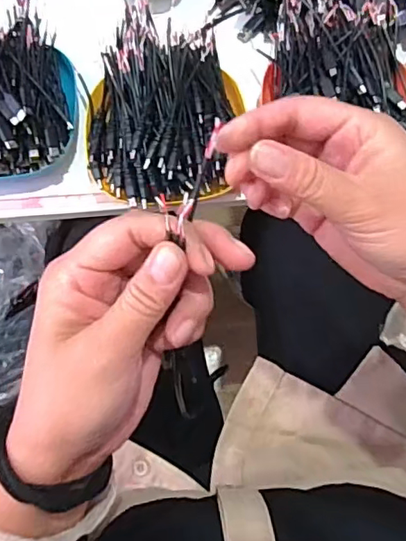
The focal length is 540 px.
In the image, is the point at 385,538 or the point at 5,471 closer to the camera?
the point at 5,471

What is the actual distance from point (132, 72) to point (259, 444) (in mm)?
321

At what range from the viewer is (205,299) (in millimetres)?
258

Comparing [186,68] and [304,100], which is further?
[186,68]

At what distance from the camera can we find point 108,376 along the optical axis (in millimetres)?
233

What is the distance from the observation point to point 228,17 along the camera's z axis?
0.510 m

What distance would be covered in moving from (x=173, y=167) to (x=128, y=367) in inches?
8.39

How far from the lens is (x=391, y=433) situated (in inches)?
18.20

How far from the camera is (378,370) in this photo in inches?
18.30

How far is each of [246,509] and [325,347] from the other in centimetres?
19.1

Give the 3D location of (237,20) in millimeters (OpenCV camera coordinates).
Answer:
(35, -251, 510)

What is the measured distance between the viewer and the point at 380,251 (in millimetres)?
256

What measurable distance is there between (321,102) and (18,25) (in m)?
0.326

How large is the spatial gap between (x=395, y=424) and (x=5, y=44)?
18.14 inches

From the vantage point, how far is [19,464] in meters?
0.255

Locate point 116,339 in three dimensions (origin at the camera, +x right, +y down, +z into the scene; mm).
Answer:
(-37, 28, 233)

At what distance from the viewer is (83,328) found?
0.241m

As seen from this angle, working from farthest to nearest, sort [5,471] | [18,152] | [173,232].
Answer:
[18,152] → [5,471] → [173,232]

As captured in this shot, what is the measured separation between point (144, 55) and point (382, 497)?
0.365 m

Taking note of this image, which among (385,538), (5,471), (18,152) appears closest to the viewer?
(5,471)

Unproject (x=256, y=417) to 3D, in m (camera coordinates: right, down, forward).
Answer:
(0.044, 0.120, 0.475)

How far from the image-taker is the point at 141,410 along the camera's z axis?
0.912ft

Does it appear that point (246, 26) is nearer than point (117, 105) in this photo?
No
